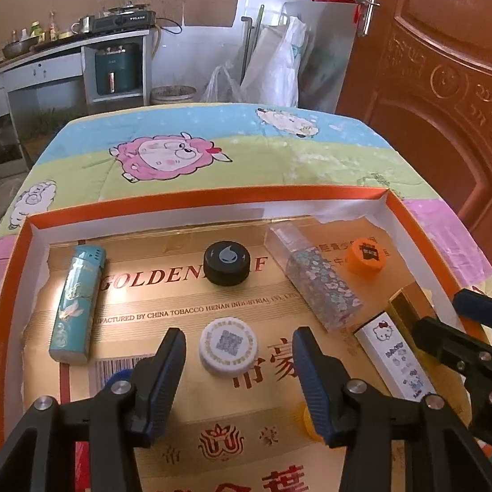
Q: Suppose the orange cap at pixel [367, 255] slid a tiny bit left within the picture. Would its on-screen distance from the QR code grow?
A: no
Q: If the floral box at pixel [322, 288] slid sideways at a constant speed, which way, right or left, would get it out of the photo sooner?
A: right
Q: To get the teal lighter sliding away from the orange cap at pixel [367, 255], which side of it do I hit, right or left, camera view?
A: right
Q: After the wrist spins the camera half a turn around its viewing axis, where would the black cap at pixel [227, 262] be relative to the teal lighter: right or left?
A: left
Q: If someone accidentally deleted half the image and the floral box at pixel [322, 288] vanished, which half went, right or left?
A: right
